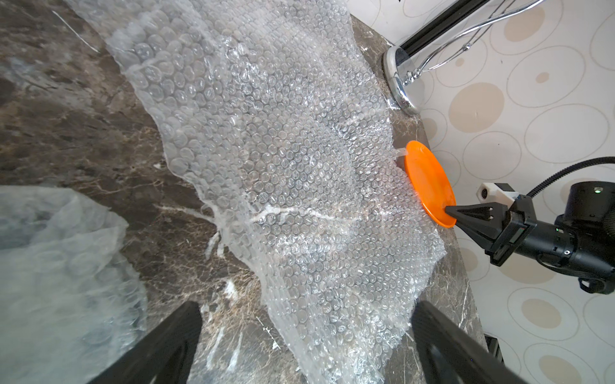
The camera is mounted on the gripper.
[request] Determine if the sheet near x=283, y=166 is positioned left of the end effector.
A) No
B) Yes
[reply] B)
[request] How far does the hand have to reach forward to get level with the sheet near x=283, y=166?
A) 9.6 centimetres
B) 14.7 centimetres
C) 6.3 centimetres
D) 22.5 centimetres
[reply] B)
